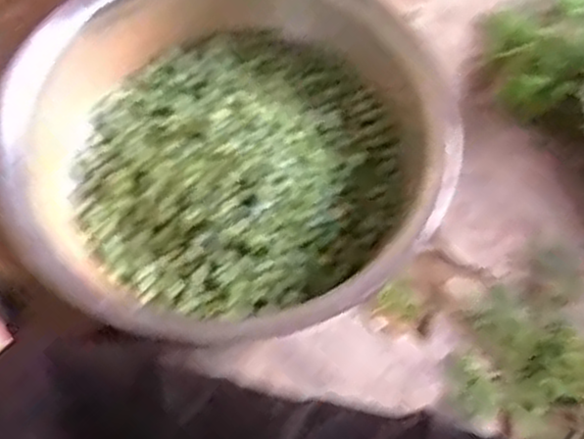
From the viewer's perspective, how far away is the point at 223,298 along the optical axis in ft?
2.710

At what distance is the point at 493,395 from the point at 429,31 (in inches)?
18.16

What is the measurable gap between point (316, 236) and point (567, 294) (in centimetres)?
29.6

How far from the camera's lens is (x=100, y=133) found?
919 millimetres

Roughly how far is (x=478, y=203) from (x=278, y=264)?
10.36 inches

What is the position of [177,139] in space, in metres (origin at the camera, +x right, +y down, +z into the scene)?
(-0.129, -0.091, 0.889)

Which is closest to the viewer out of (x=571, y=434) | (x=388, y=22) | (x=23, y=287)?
(x=23, y=287)

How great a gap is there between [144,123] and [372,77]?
0.888ft

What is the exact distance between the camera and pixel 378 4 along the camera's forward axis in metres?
0.890

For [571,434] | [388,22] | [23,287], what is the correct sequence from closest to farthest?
[23,287]
[571,434]
[388,22]

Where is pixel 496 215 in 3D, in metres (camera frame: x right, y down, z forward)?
(0.240, -0.005, 0.921)

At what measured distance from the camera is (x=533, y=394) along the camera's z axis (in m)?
0.816

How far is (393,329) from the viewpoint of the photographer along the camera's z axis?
0.860 m

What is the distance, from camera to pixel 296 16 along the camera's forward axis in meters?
0.899

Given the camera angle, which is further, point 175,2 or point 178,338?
point 175,2

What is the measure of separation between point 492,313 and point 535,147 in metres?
0.208

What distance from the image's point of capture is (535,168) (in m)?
0.924

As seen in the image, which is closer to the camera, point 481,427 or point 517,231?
point 481,427

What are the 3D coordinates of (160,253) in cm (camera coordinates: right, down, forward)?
(-13.9, 3.5, 83.5)

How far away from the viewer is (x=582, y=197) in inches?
35.77

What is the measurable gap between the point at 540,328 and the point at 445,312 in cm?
10.4

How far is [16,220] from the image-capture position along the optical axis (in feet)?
2.503
